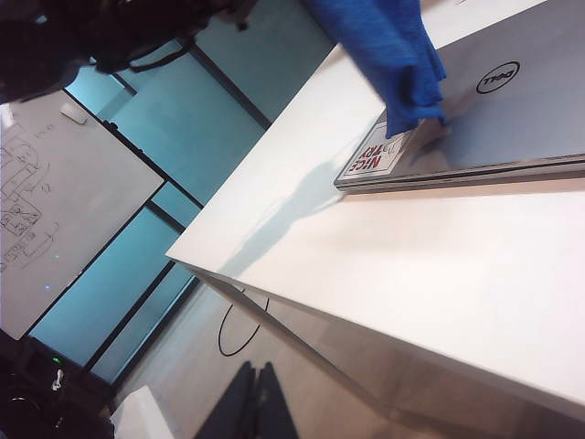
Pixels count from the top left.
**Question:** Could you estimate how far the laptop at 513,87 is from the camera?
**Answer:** Estimated at 35 cm.

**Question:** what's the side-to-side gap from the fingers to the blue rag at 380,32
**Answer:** 6 cm right to line up with the blue rag at 380,32.

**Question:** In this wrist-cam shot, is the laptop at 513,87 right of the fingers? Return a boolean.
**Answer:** true

